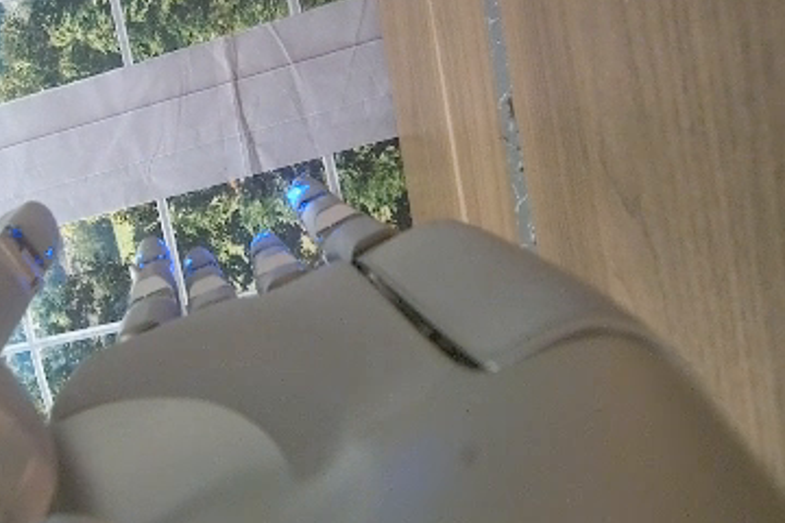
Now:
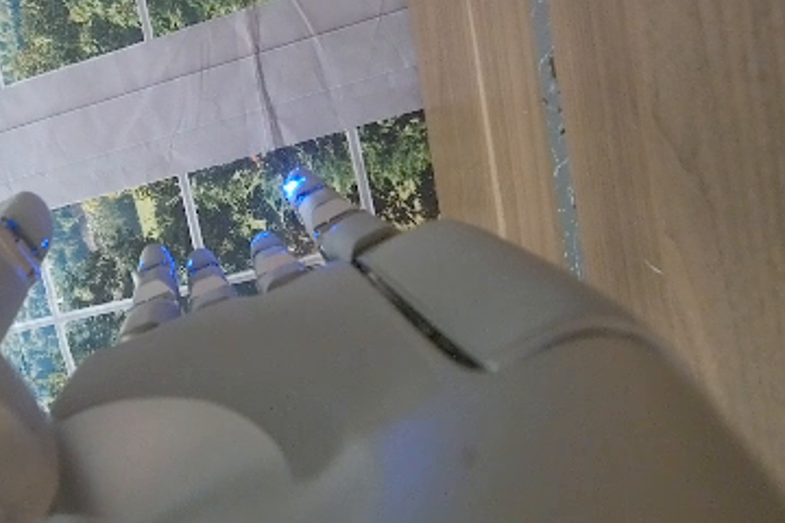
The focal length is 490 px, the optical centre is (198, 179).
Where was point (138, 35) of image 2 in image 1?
[118, 61]
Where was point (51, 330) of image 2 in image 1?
[26, 356]
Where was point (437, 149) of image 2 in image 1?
[410, 177]
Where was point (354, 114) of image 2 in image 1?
[330, 141]
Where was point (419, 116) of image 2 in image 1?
[394, 144]
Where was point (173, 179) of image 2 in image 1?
[152, 204]
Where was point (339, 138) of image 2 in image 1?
[316, 164]
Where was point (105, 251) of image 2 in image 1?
[83, 276]
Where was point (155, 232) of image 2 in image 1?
[133, 256]
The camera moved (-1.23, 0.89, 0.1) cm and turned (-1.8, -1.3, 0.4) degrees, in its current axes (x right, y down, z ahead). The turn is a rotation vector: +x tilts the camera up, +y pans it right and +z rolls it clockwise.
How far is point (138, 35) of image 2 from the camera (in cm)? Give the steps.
In image 1: (118, 61)
Lens distortion: small, but non-square pixels can throw off triangulation
Estimated depth ≈ 56.6 cm
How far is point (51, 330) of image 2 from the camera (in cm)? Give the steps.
In image 1: (26, 356)
Lens distortion: small, but non-square pixels can throw off triangulation
Estimated depth ≈ 61.2 cm
